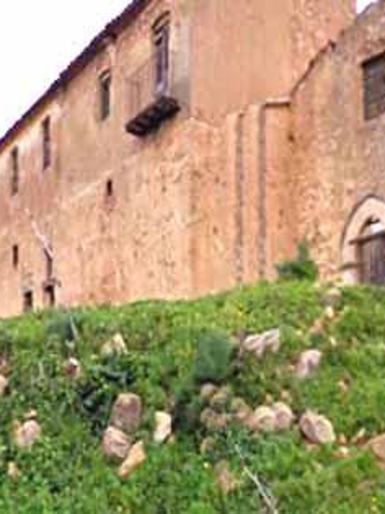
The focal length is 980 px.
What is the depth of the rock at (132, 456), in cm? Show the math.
Opposite edges: (143, 441), (121, 476)
Real span ≈ 30.3 cm
Apparent span = √((143 − 121)² + (476 − 441)²) = 41 px
Depth = focal length × real span / apparent span = 980 × 30.3 / 41 = 724.2 cm
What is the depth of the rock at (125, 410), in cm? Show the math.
Opposite edges: (128, 392), (128, 434)
Real span ≈ 32.4 cm
Apparent span = 434 − 392 = 42 px
Depth = focal length × real span / apparent span = 980 × 32.4 / 42 = 756.0 cm
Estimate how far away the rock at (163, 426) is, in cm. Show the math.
Opposite edges: (164, 411), (160, 443)
Real span ≈ 24.4 cm
Apparent span = √((164 − 160)² + (443 − 411)²) = 32 px
Depth = focal length × real span / apparent span = 980 × 24.4 / 32 = 747.2 cm
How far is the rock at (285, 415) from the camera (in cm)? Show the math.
Opposite edges: (280, 401), (287, 428)
Real span ≈ 21.4 cm
Apparent span = √((287 − 280)² + (428 − 401)²) = 28 px
Depth = focal length × real span / apparent span = 980 × 21.4 / 28 = 749.0 cm
